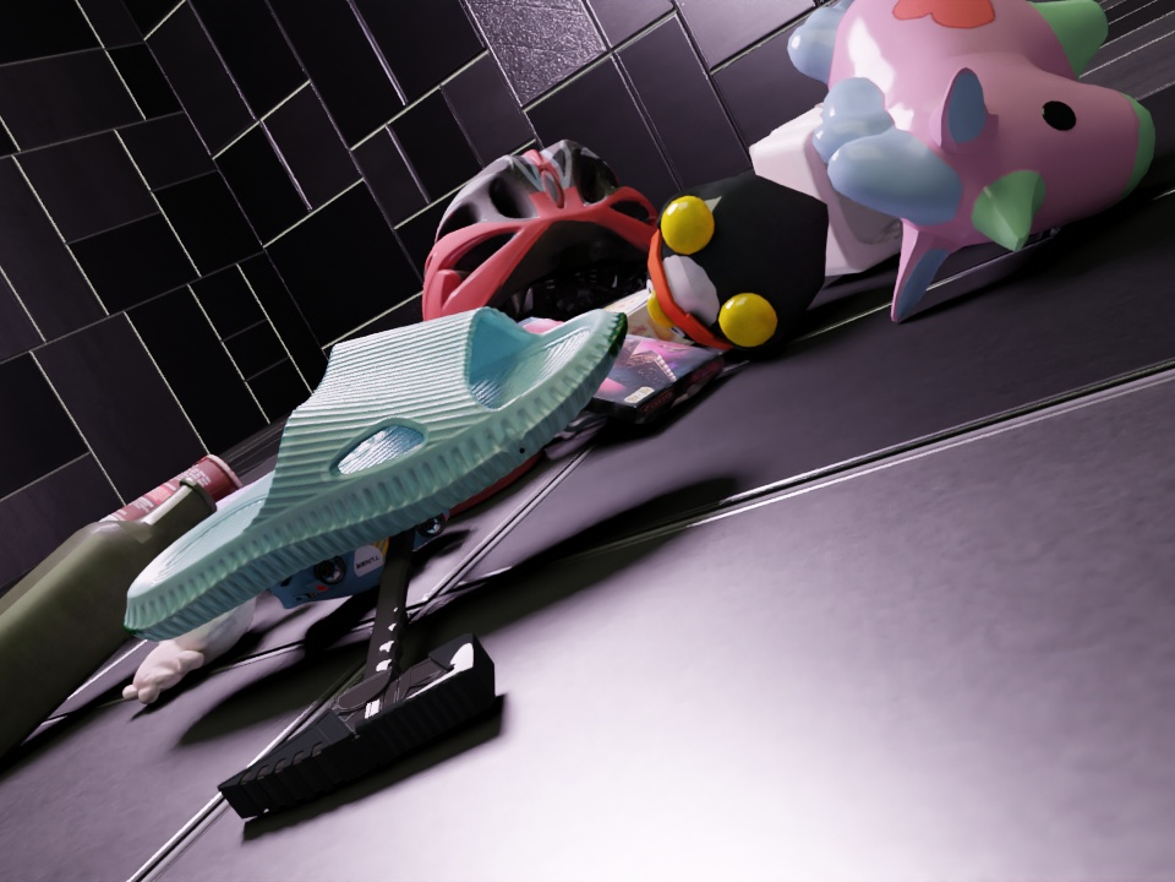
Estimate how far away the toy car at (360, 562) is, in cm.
57.9
